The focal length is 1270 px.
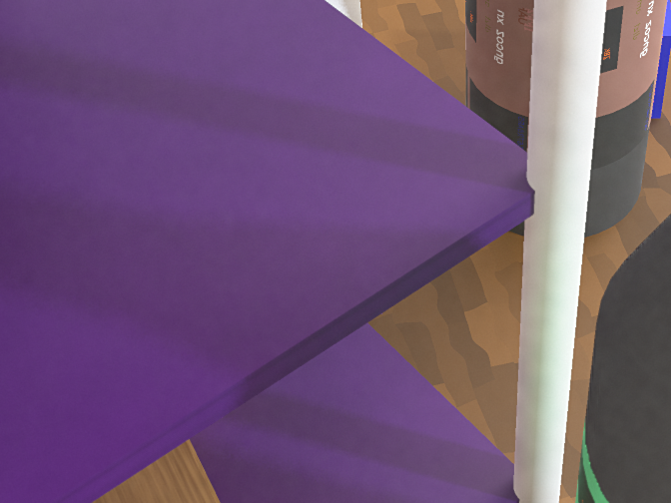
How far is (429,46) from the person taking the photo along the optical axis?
0.624m

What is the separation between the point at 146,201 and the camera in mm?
337

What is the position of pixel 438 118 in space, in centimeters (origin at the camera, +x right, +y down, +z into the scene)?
(2.8, -3.7, 34.9)

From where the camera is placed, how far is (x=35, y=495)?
0.278m

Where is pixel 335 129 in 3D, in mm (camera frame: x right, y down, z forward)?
(0, -34, 349)

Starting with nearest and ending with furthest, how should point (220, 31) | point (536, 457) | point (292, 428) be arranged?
point (220, 31) < point (536, 457) < point (292, 428)

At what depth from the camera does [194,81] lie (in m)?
0.368

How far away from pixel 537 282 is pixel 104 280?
11.9cm

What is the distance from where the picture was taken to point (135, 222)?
332 millimetres

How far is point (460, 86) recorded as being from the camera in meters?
0.602

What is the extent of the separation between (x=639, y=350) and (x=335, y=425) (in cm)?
23.2

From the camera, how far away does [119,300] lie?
1.030 ft

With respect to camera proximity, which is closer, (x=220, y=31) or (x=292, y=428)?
(x=220, y=31)

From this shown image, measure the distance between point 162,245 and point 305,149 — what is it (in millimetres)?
49

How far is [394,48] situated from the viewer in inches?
24.61

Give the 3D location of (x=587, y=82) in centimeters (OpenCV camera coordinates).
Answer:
(5.9, -4.0, 29.8)

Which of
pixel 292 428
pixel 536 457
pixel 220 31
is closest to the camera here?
pixel 220 31

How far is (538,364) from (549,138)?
93 mm

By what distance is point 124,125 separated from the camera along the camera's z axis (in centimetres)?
35.8

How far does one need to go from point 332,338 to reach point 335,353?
18.3 cm

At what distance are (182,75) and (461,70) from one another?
26.5 cm

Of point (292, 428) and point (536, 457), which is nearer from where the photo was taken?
point (536, 457)
